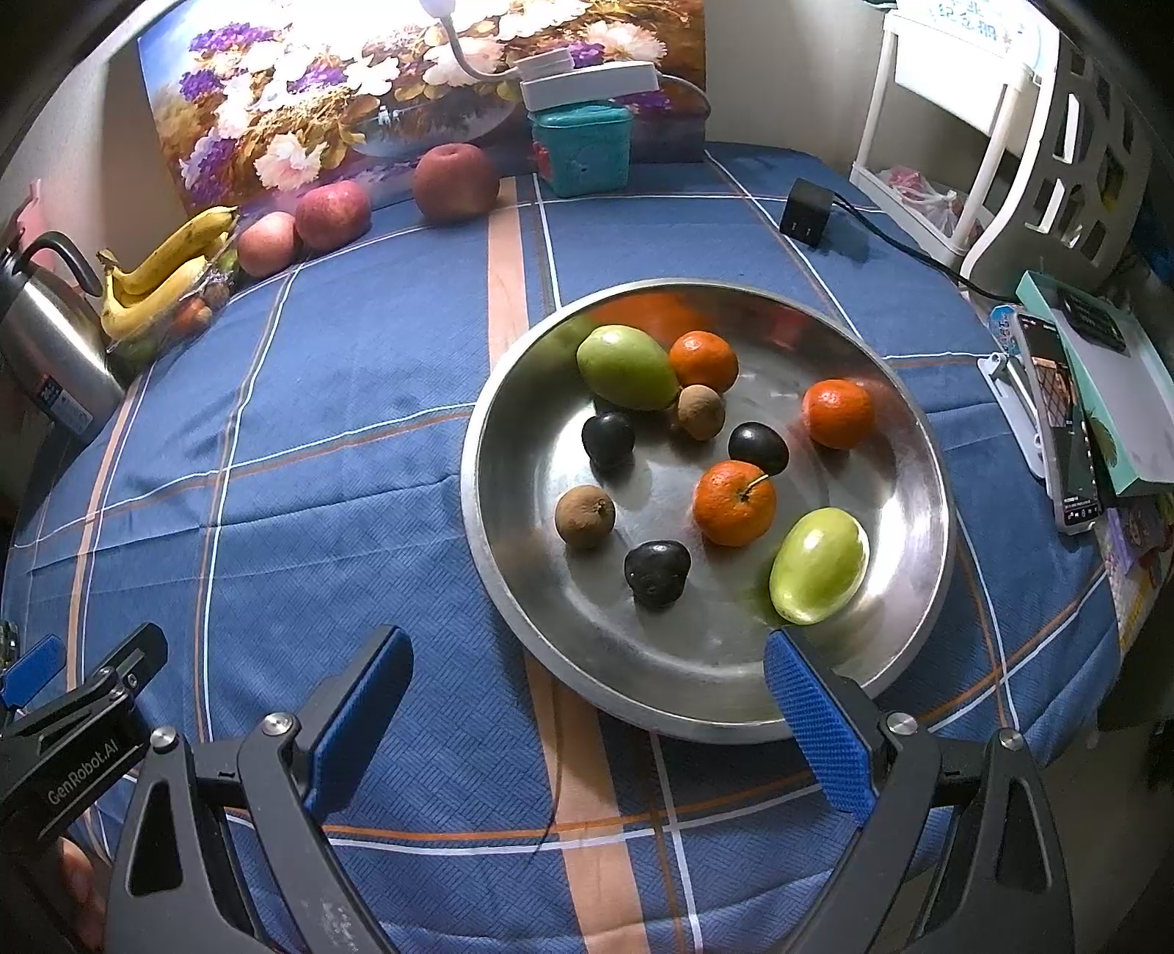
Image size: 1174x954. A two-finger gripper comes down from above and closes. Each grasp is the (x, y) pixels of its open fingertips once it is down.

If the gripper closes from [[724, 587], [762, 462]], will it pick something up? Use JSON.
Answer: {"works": true}

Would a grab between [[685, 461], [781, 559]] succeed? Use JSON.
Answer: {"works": true}

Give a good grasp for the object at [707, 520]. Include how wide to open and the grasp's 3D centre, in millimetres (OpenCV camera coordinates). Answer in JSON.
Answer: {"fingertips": [[674, 480], [783, 548]], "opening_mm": 58, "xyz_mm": [64, 4, 191]}

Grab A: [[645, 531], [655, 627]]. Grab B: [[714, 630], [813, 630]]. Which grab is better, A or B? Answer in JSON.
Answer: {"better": "A", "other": "misses"}

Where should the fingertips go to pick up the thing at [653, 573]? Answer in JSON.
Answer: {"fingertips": [[646, 619], [666, 536]]}

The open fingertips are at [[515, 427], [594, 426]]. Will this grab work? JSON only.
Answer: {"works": false, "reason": "misses"}

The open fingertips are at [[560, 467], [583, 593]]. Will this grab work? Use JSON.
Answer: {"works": true}

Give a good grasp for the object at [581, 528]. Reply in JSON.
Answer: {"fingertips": [[541, 526], [630, 520]]}

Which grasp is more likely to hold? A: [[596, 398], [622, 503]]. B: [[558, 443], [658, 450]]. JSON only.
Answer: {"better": "B", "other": "blocked"}

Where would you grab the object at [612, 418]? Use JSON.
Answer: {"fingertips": [[550, 444], [666, 448]]}

